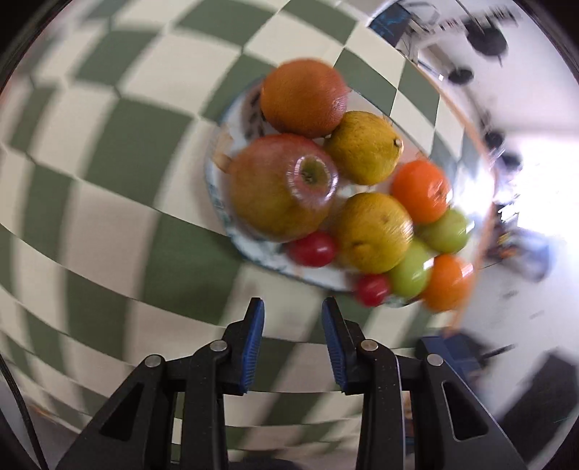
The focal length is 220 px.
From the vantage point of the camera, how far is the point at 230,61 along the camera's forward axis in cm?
13.1

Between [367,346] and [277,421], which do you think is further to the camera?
[277,421]

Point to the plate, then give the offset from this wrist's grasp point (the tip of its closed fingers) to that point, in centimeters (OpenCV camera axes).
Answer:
(261, 256), offset (-2.1, -2.7, 2.7)

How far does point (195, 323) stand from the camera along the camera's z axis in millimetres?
167

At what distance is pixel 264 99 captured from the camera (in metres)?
0.116

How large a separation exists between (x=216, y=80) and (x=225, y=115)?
3.5 centimetres

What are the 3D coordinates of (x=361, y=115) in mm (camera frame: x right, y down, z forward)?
(50, -93, 134)

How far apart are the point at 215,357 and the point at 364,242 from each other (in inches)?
4.79

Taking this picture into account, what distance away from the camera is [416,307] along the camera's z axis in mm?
274

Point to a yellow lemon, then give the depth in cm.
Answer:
[373, 231], 14.8 cm

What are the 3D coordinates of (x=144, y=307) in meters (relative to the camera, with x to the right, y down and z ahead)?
(-0.120, 0.050, 0.148)

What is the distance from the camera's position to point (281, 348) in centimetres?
20.2

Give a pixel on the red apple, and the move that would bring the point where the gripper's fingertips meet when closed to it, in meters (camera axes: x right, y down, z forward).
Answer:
[282, 187], offset (-0.004, -0.065, -0.018)

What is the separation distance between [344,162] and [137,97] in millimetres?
170

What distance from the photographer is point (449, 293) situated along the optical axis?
0.182 m

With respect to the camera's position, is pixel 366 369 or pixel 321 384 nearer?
pixel 366 369

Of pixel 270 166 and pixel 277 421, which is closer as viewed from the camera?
pixel 270 166

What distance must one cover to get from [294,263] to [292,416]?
229 millimetres

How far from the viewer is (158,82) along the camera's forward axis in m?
0.115

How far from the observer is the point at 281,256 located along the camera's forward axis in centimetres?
16.3
